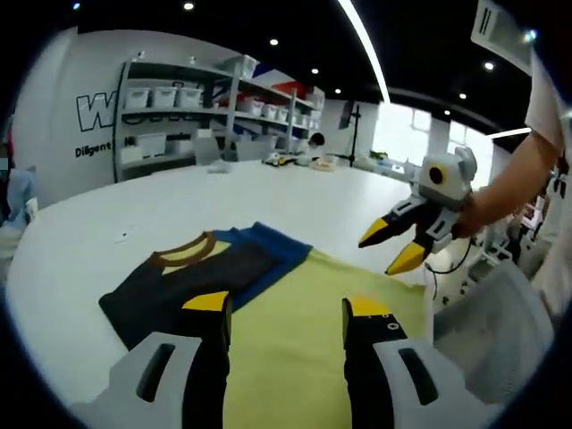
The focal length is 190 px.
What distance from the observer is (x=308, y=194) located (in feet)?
2.393

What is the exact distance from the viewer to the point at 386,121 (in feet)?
15.116

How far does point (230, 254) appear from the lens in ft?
1.039

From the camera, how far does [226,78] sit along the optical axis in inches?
80.32

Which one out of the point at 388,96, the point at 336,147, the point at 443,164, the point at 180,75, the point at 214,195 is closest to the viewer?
the point at 443,164

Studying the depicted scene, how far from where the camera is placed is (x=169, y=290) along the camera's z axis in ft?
0.694

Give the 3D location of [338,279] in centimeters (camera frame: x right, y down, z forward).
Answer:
(8.2, 11.0, 29.8)

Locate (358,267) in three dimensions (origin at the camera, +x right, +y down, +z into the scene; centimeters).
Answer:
(13.1, 10.2, 33.2)

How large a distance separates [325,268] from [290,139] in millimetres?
3528

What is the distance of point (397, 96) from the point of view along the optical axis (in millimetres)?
4107

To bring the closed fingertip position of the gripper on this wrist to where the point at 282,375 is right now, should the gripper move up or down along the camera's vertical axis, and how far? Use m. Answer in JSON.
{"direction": "down", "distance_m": 0.116}

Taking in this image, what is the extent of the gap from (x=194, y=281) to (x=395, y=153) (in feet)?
19.026

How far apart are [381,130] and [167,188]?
574.8 cm

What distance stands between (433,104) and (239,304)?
6.291 metres

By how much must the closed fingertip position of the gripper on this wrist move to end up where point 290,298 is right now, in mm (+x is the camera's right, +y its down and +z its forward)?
(3, 71, 126)

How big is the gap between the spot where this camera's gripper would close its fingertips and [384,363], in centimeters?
8.7

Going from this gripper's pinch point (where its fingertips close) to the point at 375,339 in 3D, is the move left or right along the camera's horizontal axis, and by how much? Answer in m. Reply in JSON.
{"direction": "right", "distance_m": 0.038}

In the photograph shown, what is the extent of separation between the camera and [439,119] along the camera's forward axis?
3.685 m

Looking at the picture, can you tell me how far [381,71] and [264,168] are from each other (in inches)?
126.14

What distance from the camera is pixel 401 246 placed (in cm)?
42.4

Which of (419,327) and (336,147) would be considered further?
(336,147)

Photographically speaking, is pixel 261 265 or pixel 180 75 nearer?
pixel 261 265

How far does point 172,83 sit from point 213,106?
30.59 inches

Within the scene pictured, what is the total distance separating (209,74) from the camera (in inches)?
70.91

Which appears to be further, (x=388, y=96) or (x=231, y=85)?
(x=388, y=96)

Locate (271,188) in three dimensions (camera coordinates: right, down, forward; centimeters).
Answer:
(-7.3, -10.1, 75.1)

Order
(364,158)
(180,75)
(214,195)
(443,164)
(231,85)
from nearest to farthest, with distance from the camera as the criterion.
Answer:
(443,164), (214,195), (180,75), (231,85), (364,158)
